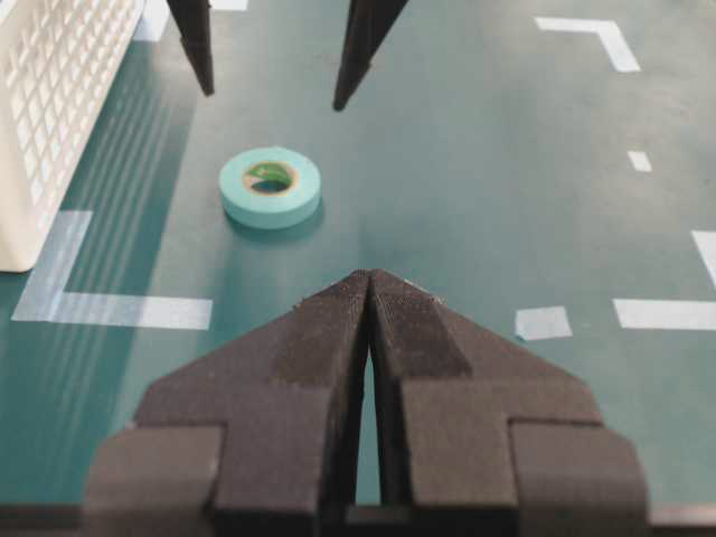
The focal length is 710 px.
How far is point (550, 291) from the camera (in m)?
0.35
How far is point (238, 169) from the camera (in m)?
0.39
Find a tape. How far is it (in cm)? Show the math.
Location: (270, 187)
Opposite edges: (220, 188), (320, 188)
Size in pixels = 320 - 220 = 100 px
Physical size ≈ 5.2 cm
Depth = focal length * physical size / size in pixels = 710 * 5.2 / 100 = 36.9 cm
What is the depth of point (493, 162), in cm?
42.0
